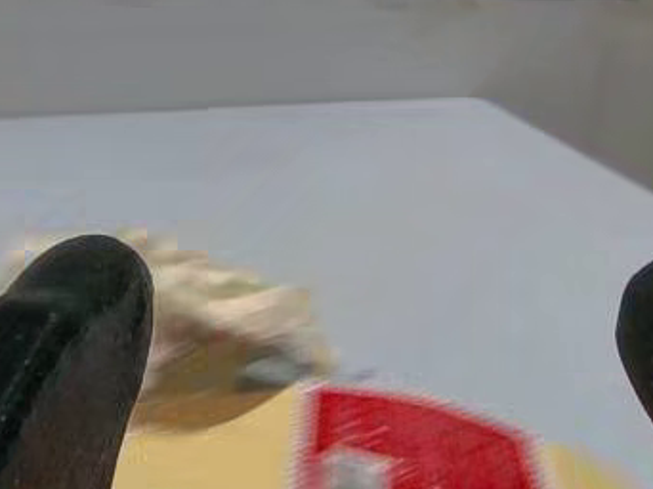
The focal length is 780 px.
The camera is separated from pixel column 419, row 111 by 839 mm.
Of pixel column 625, row 318 and pixel column 365, row 335, the shallower in depth is pixel column 625, row 318.
distance from pixel column 230, row 29 to pixel column 419, row 111 is roughly 225 mm
In this image, the depth of pixel column 230, row 29 is roughly 831 mm.
Pixel column 407, row 262 lies at roughly 471 mm from the camera.
A string stretched from pixel column 365, row 335 to pixel column 625, row 318 would measure 287 mm.
Pixel column 442, row 90 lies at roughly 893 mm from the camera.
From where the picture was taken, pixel column 180, row 33 is about 827 mm away.
